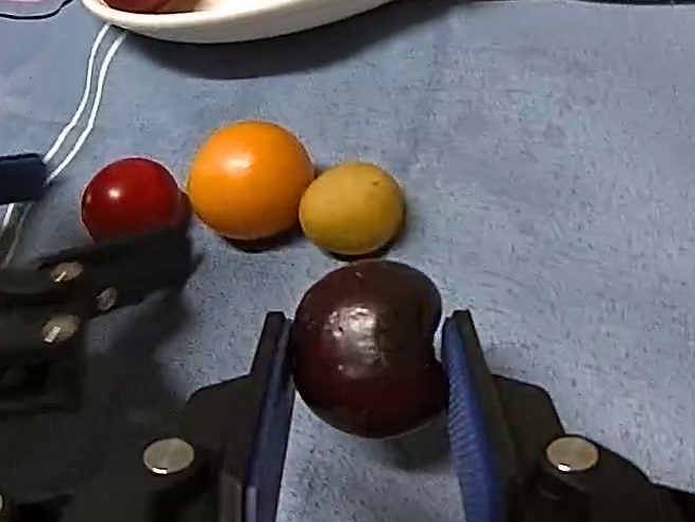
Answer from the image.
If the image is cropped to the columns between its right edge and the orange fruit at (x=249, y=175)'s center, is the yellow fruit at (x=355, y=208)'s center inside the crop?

Yes

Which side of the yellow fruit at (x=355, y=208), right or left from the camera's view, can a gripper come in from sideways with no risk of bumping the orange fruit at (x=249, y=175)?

Right

